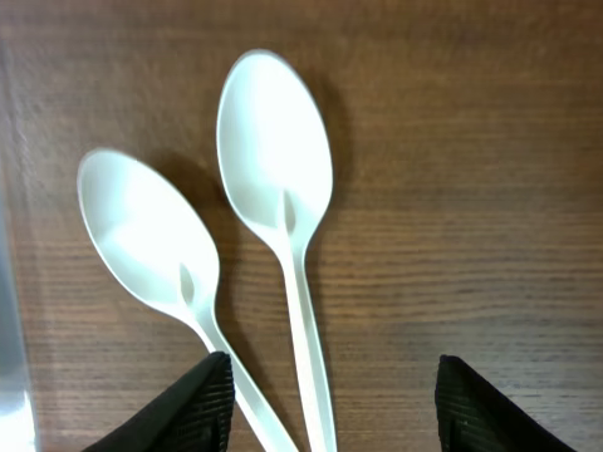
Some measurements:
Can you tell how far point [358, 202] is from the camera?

14.7 cm

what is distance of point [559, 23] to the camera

13.3 cm

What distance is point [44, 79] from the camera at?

14.5 cm

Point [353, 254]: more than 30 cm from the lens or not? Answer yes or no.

no

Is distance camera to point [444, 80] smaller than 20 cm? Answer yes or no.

yes

